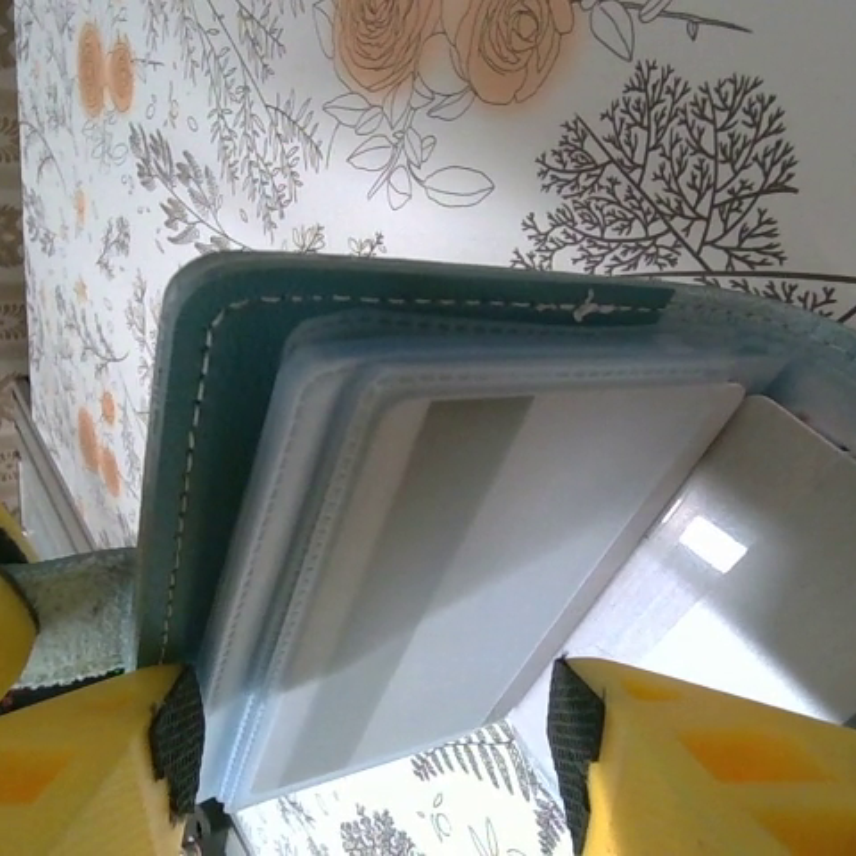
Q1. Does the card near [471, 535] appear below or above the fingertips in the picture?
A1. above

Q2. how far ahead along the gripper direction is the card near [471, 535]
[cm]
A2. about 0.5 cm

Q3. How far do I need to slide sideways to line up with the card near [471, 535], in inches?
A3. 0.5 in to the right

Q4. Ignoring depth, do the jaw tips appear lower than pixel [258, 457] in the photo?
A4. yes

